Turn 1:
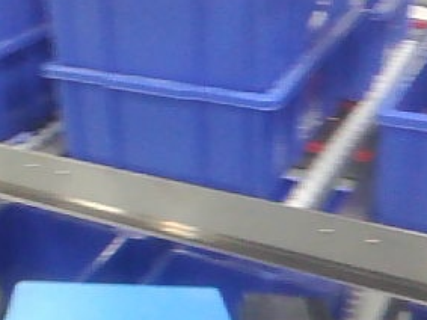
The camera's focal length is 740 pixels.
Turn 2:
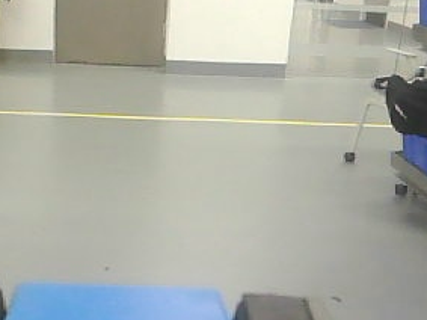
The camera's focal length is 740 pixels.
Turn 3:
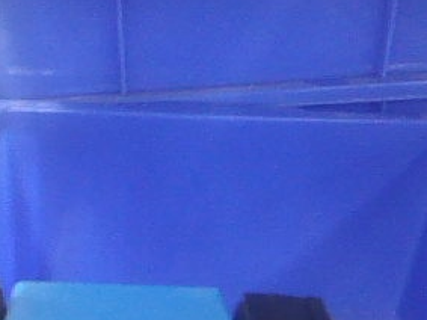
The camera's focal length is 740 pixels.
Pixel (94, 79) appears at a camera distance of fifty-three centimetres.
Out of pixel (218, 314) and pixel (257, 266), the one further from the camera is pixel (257, 266).
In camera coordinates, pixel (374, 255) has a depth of fifty-nine centimetres.
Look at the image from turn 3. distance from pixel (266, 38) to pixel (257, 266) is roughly seventeen centimetres
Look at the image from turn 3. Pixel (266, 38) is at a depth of fifty-four centimetres.
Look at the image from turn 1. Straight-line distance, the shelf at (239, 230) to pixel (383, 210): twenty centimetres.
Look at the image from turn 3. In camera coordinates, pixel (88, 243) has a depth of fifty-five centimetres.
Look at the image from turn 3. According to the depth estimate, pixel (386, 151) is fifty-five centimetres from the camera.
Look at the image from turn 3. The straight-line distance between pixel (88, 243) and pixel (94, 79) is twelve centimetres.
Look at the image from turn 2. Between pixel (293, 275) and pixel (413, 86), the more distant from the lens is pixel (413, 86).
